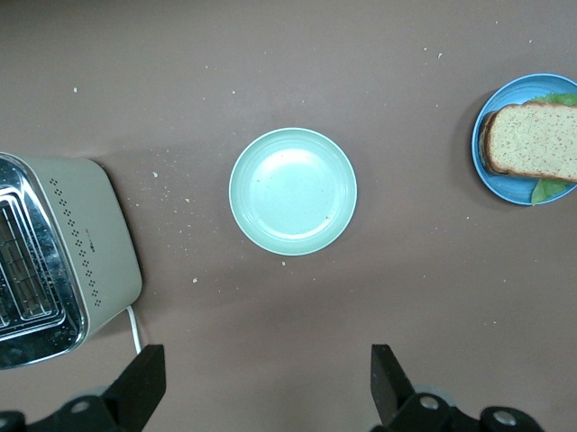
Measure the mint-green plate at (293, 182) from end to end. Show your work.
True span ~ 19.9 cm
Opposite edges: (293, 128), (293, 255)
Span in the image = 255 - 128 = 127 px
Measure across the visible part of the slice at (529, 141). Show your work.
True span ~ 11.1 cm
Opposite edges: (526, 176), (534, 102)
Span in the image = sqrt((534 - 526)**2 + (176 - 102)**2) = 74 px
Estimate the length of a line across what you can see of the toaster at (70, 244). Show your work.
True span ~ 25.2 cm
Opposite edges: (70, 158), (70, 350)
Span in the image = 350 - 158 = 192 px
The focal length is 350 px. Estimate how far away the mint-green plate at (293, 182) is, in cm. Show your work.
Depth = focal length * true span / span in the image = 350 * 19.9 / 127 = 54.8 cm
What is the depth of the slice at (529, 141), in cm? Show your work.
Depth = focal length * true span / span in the image = 350 * 11.1 / 74 = 52.5 cm
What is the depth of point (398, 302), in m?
0.590
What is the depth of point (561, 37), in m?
0.535
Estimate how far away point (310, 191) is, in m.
0.559
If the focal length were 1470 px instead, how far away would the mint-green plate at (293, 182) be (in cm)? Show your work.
Depth = focal length * true span / span in the image = 1470 * 19.9 / 127 = 230.3 cm
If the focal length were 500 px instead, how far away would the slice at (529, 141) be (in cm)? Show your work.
Depth = focal length * true span / span in the image = 500 * 11.1 / 74 = 75.0 cm
